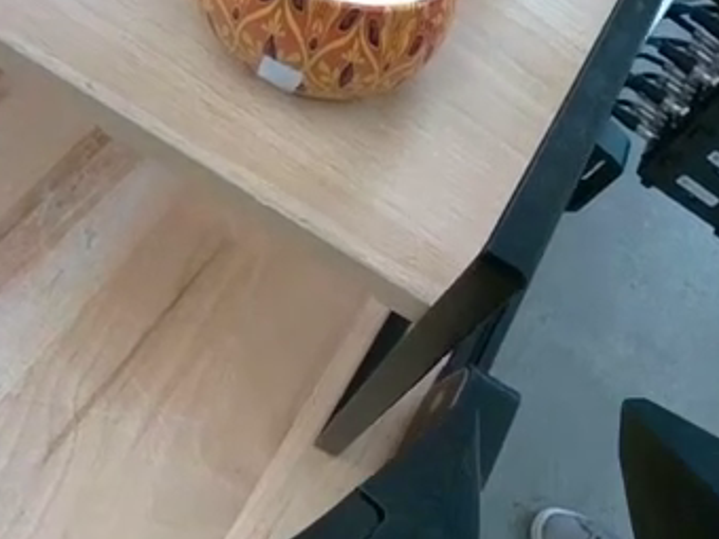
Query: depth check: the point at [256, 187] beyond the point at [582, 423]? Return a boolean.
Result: False
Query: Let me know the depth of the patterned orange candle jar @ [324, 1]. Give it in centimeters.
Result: 14.6 cm
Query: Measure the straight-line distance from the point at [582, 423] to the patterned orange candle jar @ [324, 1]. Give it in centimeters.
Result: 126.7 cm
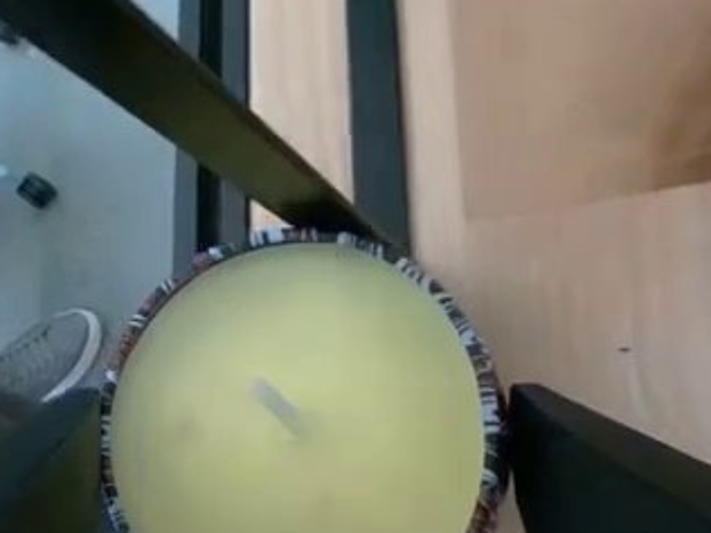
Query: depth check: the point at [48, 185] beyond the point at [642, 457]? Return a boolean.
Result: True
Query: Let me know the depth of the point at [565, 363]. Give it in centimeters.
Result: 11.6 cm
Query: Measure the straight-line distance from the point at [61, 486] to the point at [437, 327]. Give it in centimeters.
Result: 5.0 cm
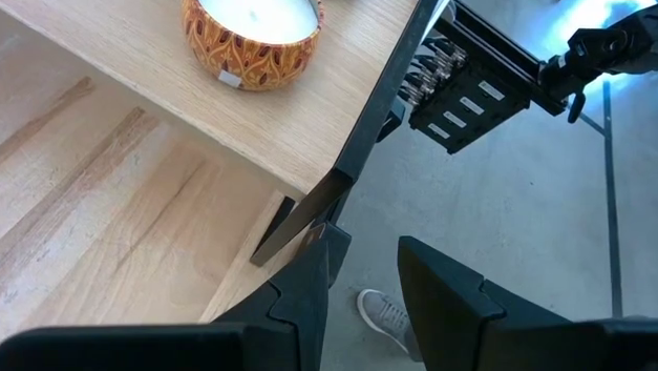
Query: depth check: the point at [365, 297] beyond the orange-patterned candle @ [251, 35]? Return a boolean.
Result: True
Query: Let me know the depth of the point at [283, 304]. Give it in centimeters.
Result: 6.5 cm
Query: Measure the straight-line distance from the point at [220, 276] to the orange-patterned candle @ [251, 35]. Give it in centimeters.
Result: 19.7 cm
